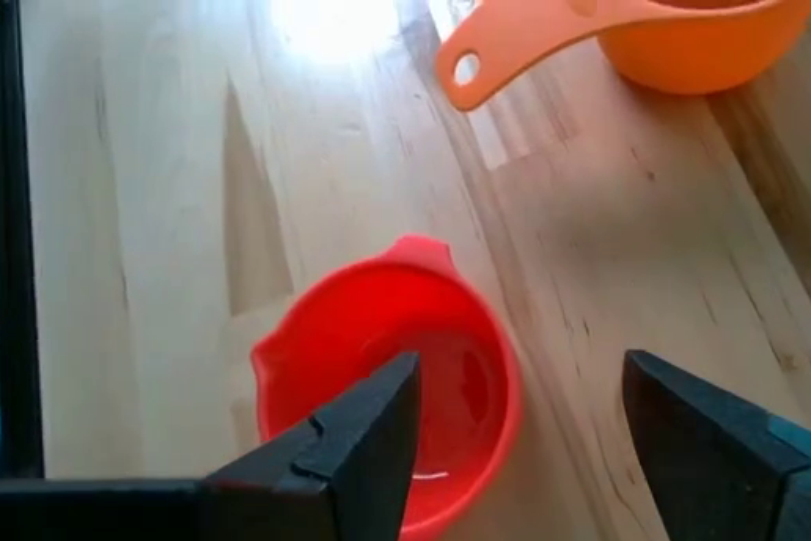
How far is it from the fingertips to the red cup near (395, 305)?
Roughly 7.7 cm.

